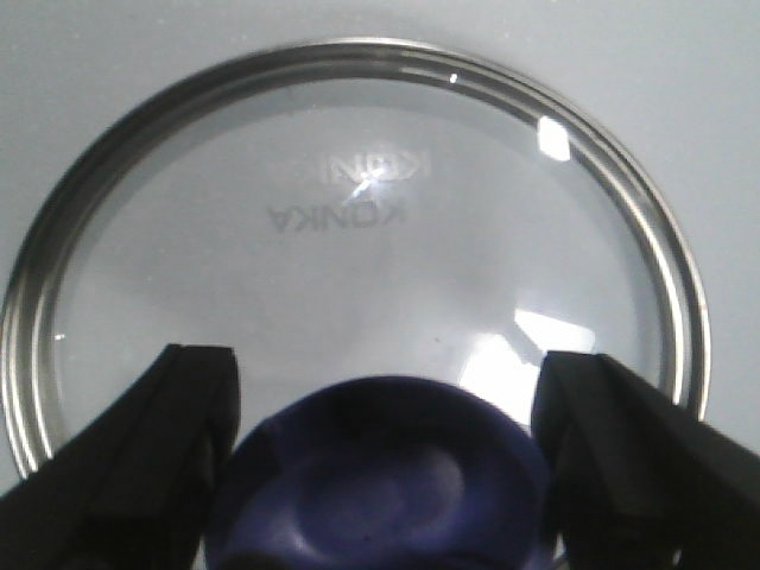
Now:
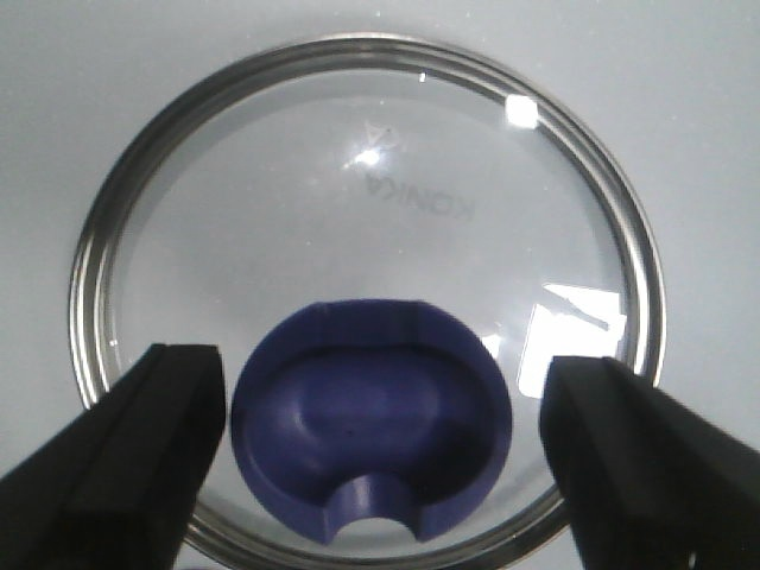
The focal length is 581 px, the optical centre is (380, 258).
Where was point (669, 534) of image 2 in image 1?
on the gripper
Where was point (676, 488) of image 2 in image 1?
on the gripper
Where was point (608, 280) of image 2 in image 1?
hidden
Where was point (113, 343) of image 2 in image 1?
hidden
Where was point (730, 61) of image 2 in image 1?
out of view
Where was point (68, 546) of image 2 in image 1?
on the gripper
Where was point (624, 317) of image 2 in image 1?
hidden
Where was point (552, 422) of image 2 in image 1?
on the gripper
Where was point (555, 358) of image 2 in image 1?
on the gripper
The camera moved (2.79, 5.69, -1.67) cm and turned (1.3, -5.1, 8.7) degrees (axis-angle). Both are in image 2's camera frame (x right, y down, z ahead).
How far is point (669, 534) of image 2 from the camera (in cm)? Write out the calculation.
Same point in image 1: it moves with the camera, so can't triangulate
Depth ≈ 6.7 cm
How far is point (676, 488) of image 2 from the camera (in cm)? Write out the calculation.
Same point in image 1: it moves with the camera, so can't triangulate
Depth ≈ 7.3 cm
